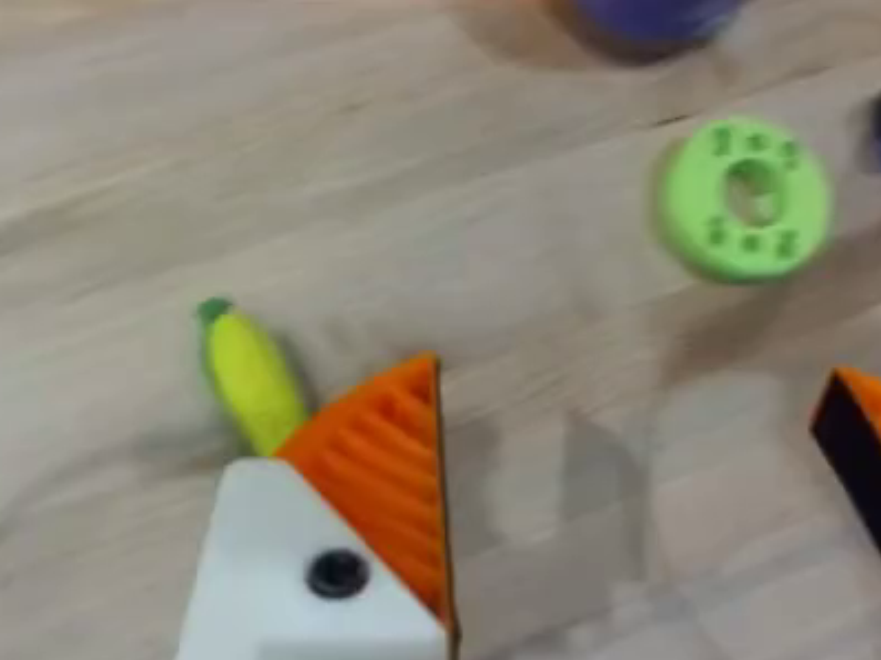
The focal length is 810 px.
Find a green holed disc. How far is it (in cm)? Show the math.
Pixel: (742, 187)
Endpoints: (684, 144), (802, 262)
Size in the image = sqrt((802 - 684)**2 + (262 - 144)**2) = 167 px
True size ~ 9.3 cm
Depth = focal length * true size / size in the image = 810 * 9.3 / 167 = 45.1 cm
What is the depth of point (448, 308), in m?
0.43
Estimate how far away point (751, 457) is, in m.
0.43
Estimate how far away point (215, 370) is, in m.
0.38
